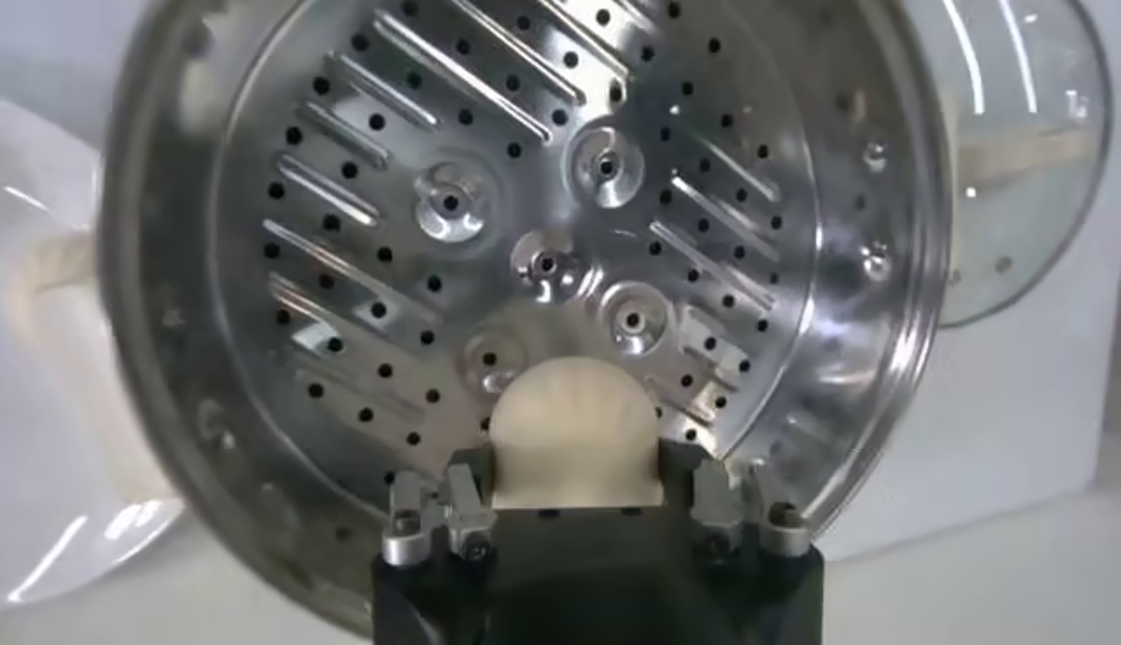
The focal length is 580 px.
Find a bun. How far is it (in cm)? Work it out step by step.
Pixel: (577, 433)
Edges: (489, 434), (659, 430)
Size in the image = sqrt((659 - 489)^2 + (434 - 430)^2) = 170 px
Real size: about 6.7 cm
Distance = focal length * real size / size in the image = 580 * 6.7 / 170 = 22.9 cm
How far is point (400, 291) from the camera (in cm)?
25.2
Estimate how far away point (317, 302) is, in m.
0.246
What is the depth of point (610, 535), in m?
0.156
